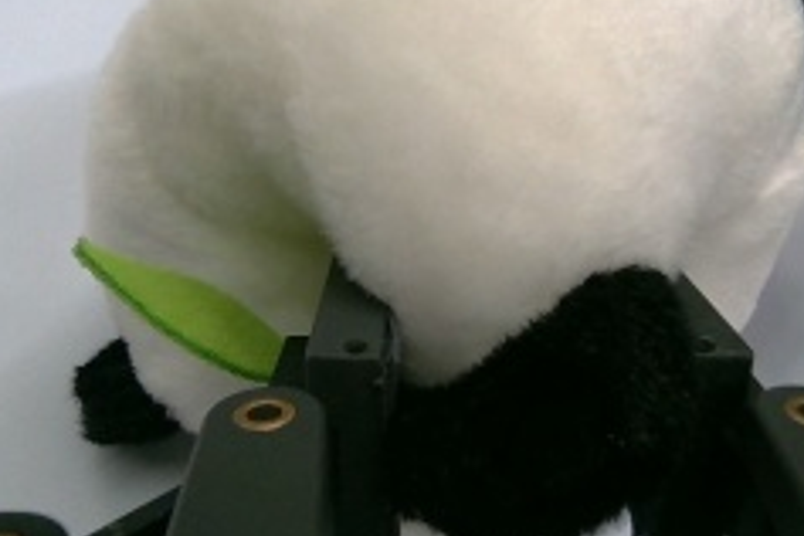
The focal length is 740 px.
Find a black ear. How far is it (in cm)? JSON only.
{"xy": [527, 446], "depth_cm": 7.9}
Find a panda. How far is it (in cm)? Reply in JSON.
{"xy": [503, 76], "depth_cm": 9.5}
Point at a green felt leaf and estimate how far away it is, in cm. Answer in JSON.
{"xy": [195, 313], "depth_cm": 11.0}
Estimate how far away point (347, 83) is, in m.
0.097
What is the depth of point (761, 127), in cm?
9.8
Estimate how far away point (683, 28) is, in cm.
10.2
